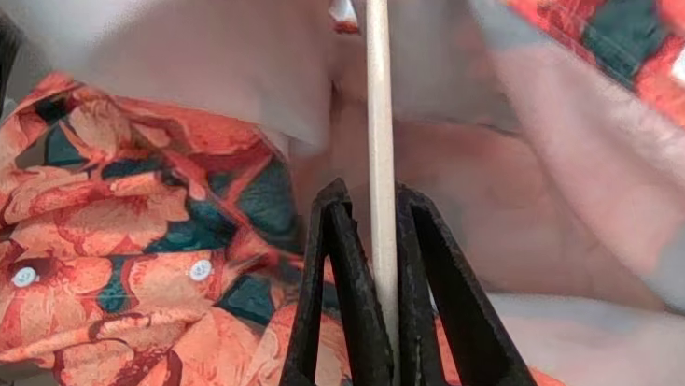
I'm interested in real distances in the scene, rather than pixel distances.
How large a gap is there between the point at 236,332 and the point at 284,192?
80mm

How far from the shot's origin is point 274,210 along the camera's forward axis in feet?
0.999

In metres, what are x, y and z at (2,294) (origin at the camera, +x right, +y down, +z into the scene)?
(-0.189, 0.057, 0.325)

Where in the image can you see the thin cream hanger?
(381, 72)

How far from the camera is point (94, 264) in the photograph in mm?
321

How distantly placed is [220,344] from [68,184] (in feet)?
0.535

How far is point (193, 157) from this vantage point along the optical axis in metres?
0.343

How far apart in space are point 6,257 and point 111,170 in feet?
0.258

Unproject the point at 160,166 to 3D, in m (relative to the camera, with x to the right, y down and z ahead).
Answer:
(-0.108, -0.015, 0.351)

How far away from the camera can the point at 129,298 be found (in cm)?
30.3

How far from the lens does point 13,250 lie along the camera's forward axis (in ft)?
1.140

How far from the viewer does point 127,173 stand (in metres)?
0.353

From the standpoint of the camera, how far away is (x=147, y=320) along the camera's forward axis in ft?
0.945

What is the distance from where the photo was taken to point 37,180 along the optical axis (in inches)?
14.55

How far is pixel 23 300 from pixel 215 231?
11.1 centimetres
